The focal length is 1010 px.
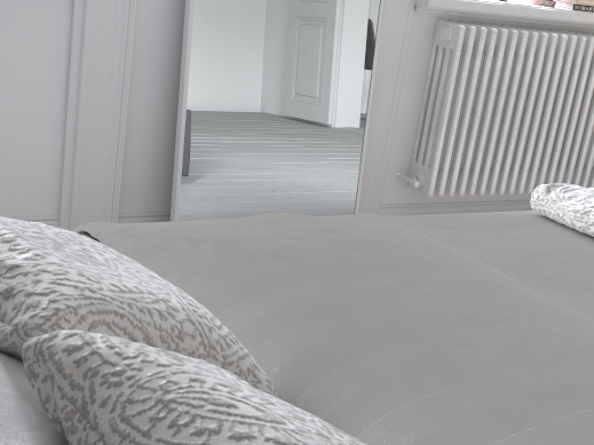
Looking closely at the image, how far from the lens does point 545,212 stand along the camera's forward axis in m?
1.99

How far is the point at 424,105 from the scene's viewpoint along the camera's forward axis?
11.6ft

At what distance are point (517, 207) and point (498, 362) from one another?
2.91 m

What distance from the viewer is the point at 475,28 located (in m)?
3.39

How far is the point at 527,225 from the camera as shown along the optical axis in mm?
1934

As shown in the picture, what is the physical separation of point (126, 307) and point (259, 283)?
16.2 inches

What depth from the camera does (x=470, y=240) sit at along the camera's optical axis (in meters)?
1.78

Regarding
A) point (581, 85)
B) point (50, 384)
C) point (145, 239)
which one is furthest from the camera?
point (581, 85)

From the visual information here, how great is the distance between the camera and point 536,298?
1.38 meters

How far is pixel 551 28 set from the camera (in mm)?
3734

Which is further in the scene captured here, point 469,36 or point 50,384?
point 469,36

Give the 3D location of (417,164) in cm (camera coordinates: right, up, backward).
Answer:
(43, 21, -359)

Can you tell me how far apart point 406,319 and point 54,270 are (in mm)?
473

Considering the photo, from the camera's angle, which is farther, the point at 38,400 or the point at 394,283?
the point at 394,283

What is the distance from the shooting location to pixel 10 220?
1106 millimetres

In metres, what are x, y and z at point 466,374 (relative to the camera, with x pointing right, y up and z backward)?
(0.18, -0.16, -1.09)

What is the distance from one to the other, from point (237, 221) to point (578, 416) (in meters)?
0.79

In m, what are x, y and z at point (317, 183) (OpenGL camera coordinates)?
(0.07, 0.13, -3.30)

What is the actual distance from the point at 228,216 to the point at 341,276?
6.04ft

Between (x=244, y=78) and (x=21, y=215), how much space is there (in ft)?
2.51

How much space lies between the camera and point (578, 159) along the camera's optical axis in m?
3.88

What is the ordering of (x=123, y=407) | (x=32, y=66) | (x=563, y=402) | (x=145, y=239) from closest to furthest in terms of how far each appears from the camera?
(x=123, y=407) → (x=563, y=402) → (x=145, y=239) → (x=32, y=66)

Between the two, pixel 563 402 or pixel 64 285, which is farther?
pixel 563 402
